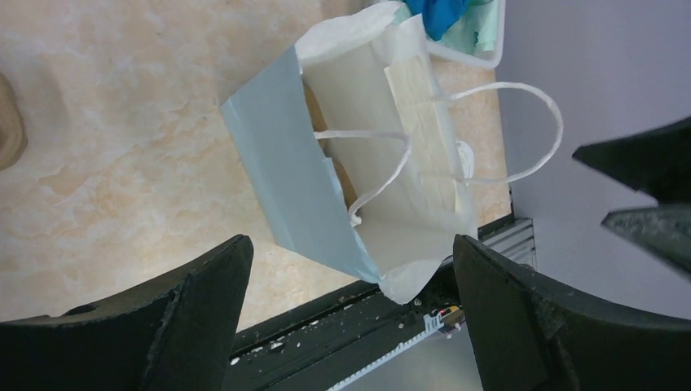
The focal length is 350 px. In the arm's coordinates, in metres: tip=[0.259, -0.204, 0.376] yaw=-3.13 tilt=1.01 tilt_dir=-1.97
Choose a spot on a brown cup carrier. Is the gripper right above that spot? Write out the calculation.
Brown cup carrier: at (13, 136)
Where the gripper would land: (200, 213)
Error right in the picture ≈ -0.166 m
Error up in the picture ≈ 0.071 m
Picture right, in the arm's axes = (cos(yaw), sin(yaw)) = (cos(-3.13), sin(-3.13)) = (-1.000, -0.012)
Picture up, in the arm's axes = (-sin(yaw), cos(yaw)) = (0.012, -1.000)
Move = error right × picture right + error up × picture up = -0.166 × (-1.000, -0.012) + 0.071 × (0.012, -1.000) = (0.167, -0.069) m
New position = tip + move = (0.259, -0.204) + (0.167, -0.069) = (0.426, -0.273) m
Length of the move = √(0.167² + (-0.069)²) = 0.181 m
Lined up (within 0.02 m)? 0.181 ≥ 0.02, so no
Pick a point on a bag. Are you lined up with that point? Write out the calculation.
Bag: at (358, 57)
Where the gripper would land: (200, 213)
Error right in the picture ≈ 0.117 m
Error up in the picture ≈ 0.165 m
Picture right, in the arm's axes = (cos(yaw), sin(yaw)) = (cos(-3.13), sin(-3.13)) = (-1.000, -0.012)
Picture up, in the arm's axes = (-sin(yaw), cos(yaw)) = (0.012, -1.000)
Move = error right × picture right + error up × picture up = 0.117 × (-1.000, -0.012) + 0.165 × (0.012, -1.000) = (-0.115, -0.166) m
New position = tip + move = (0.259, -0.204) + (-0.115, -0.166) = (0.144, -0.370) m
Length of the move = √((-0.115)² + (-0.166)²) = 0.202 m
Lined up (within 0.02 m)? 0.202 ≥ 0.02, so no
